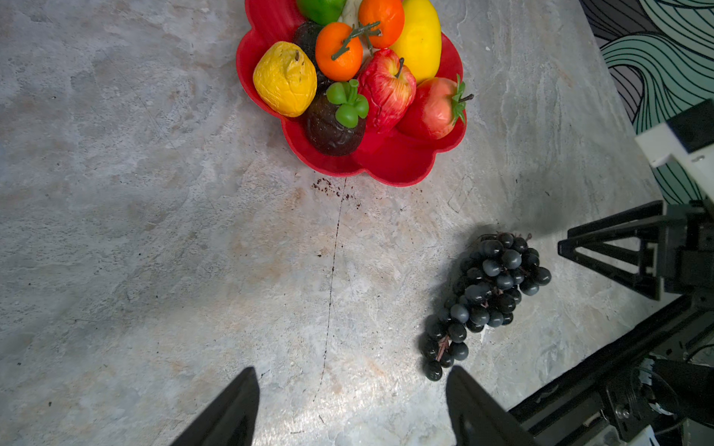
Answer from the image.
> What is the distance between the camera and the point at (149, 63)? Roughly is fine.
0.25 m
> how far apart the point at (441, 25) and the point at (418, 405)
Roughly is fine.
0.49 m
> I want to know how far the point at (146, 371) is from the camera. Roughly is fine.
0.20 m
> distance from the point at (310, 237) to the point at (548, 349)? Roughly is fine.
0.33 m
